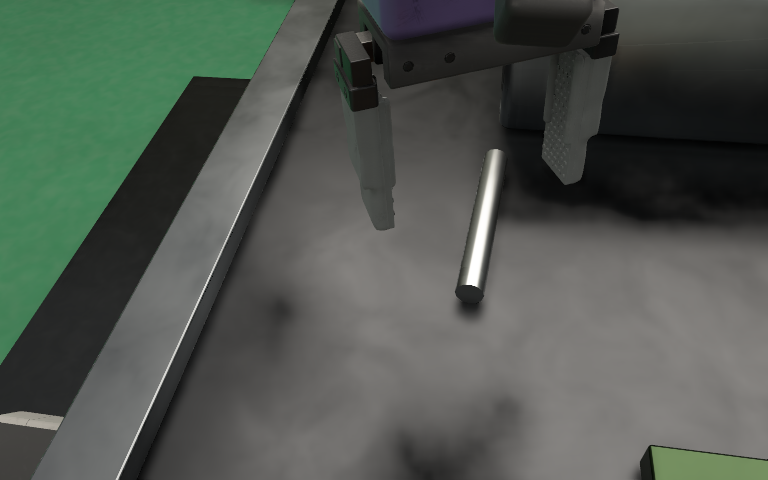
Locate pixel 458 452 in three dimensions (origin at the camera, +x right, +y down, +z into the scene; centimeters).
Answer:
(4.3, 12.3, 36.7)

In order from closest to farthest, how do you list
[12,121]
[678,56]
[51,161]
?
[678,56] → [51,161] → [12,121]

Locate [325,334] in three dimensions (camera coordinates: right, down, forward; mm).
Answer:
(-39, 64, 429)

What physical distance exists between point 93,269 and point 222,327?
1304 mm

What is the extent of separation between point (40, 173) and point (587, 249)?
182.7 cm

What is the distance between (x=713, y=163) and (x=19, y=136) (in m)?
2.062

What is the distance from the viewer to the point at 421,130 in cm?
58.1

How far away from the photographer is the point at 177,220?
0.483m

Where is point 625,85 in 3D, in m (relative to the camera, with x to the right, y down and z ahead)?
(0.198, -0.127, 0.523)

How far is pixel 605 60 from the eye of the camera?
0.294 meters

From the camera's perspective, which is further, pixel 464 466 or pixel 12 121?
pixel 12 121

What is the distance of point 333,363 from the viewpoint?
0.412 meters

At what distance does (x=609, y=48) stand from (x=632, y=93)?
0.262 meters

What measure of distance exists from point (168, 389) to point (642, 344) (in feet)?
0.990

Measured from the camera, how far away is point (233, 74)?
220.1 cm

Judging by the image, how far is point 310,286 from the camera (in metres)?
0.458

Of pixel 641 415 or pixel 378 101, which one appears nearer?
pixel 378 101

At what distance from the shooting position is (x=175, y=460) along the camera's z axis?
0.371 metres

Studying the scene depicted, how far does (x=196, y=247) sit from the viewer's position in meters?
0.462

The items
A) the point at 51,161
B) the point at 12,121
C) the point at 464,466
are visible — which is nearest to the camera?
the point at 464,466

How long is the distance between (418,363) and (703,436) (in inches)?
6.73

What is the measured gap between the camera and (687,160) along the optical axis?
536mm

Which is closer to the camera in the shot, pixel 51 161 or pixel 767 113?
pixel 767 113
